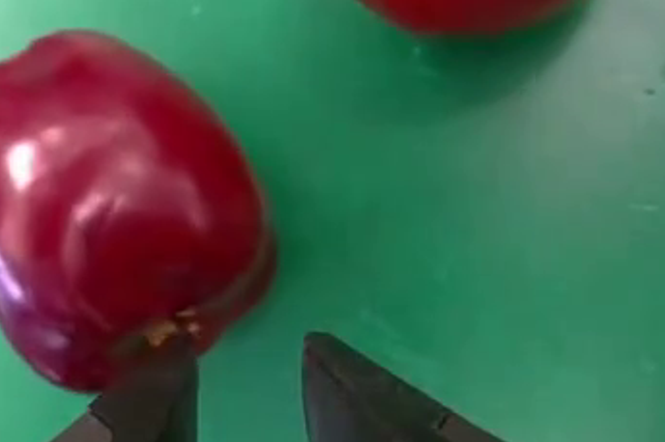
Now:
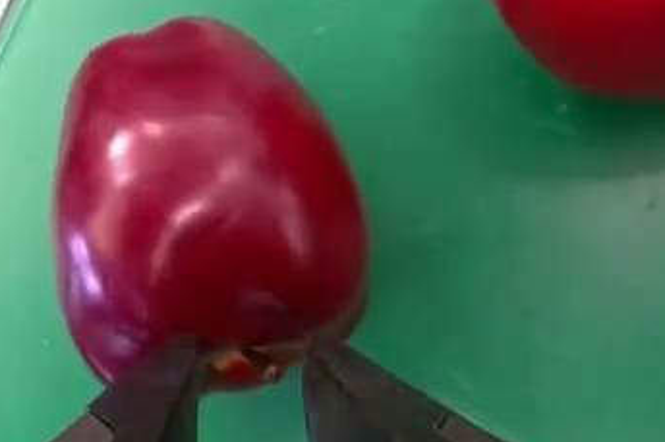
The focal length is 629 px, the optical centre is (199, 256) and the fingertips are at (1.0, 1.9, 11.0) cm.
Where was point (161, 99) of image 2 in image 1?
[46, 110]
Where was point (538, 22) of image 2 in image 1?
out of view
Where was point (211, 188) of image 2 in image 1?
[105, 186]
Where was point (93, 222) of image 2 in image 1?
[3, 233]
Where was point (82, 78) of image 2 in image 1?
out of view
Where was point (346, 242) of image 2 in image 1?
[243, 209]
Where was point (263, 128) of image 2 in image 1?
[147, 122]
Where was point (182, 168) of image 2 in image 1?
[75, 172]
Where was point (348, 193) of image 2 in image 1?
[238, 168]
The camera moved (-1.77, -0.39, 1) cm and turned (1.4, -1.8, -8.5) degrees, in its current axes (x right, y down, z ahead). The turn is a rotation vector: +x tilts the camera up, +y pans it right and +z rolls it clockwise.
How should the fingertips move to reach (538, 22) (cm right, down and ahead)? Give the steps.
In image 1: out of view, so can't triangulate
Depth ≈ 10.8 cm
Right of the camera = (x − centre x) × depth ÷ focal length = (538 − 199) × 10.8 ÷ 629 = 5.8 cm
Down from the camera = (y − centre y) × depth ÷ focal length = (22 − 256) × 10.8 ÷ 629 = -4.0 cm
Offset = (right, down, depth) − fingertips = (5.8, -4.0, 10.8) − (1.0, 1.9, 11.0) = (4.8, -5.9, -0.2) cm
Is that point where the fingertips would close? no
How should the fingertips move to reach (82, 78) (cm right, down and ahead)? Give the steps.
In image 1: out of view, so can't triangulate
Depth ≈ 13.9 cm
Right of the camera = (x − centre x) × depth ÷ focal length = (82 − 199) × 13.9 ÷ 629 = -2.6 cm
Down from the camera = (y − centre y) × depth ÷ focal length = (78 − 256) × 13.9 ÷ 629 = -3.9 cm
Offset = (right, down, depth) − fingertips = (-2.6, -3.9, 13.9) − (1.0, 1.9, 11.0) = (-3.6, -5.8, 2.9) cm
Is that point where the fingertips would close? no
